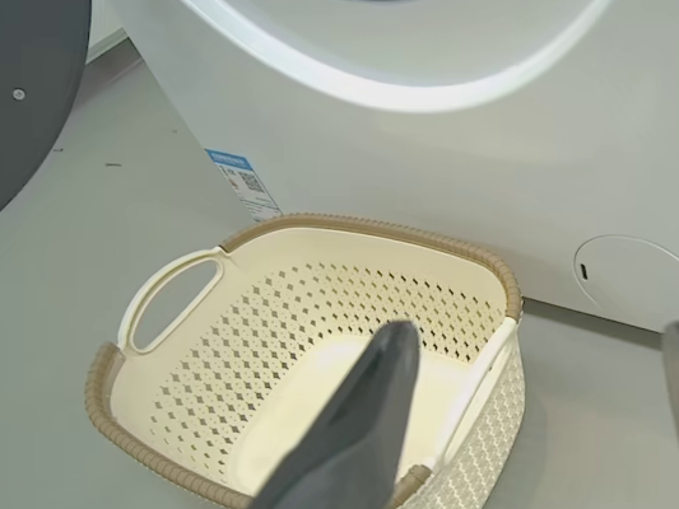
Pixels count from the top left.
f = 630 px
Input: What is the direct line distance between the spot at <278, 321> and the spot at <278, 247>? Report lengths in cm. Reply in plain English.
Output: The actual distance between the spot at <278, 321> and the spot at <278, 247> is close to 7.2 centimeters.
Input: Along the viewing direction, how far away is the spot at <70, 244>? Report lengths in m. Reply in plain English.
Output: Relative to the camera, the spot at <70, 244> sits at a depth of 0.968 meters.
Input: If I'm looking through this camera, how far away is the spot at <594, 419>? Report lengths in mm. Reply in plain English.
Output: The range from the camera to the spot at <594, 419> is 466 millimeters.
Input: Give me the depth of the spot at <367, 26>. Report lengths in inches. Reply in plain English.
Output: The distance between the lens and the spot at <367, 26> is 18.9 inches.
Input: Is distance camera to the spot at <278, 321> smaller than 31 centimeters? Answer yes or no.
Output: No
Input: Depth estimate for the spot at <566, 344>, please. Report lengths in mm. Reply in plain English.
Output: In this image, the depth of the spot at <566, 344> is roughly 532 millimeters.
